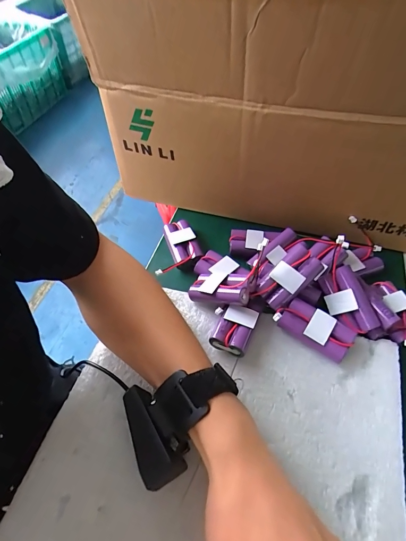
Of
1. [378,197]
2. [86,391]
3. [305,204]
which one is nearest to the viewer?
[86,391]

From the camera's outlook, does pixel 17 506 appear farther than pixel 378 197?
No

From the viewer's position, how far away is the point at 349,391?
0.284m

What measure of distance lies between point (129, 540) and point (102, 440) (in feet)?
0.229

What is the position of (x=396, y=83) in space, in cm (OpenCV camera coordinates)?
(16.4, -15.9, 27.3)

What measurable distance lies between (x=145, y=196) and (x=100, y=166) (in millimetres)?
1564

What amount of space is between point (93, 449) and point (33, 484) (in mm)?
47

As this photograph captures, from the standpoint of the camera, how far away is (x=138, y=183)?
43.0 centimetres

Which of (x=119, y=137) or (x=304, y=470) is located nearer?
(x=304, y=470)

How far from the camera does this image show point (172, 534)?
231mm

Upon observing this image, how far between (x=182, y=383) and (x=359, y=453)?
0.522 feet

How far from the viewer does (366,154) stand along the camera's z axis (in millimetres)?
307

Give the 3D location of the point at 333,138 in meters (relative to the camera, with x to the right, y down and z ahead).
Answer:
(0.122, -0.123, 0.301)

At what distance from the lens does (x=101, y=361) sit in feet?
1.014

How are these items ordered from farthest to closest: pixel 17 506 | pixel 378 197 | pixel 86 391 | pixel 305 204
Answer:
pixel 305 204 → pixel 378 197 → pixel 86 391 → pixel 17 506

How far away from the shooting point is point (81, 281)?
0.974ft

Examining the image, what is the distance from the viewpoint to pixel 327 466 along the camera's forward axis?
253mm

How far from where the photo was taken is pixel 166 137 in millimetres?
359

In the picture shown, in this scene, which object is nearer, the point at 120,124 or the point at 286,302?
the point at 286,302

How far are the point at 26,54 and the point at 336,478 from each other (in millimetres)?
2416

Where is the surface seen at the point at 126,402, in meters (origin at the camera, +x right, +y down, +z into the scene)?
(-0.062, 0.107, 0.259)

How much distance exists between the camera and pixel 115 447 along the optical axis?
10.22 inches
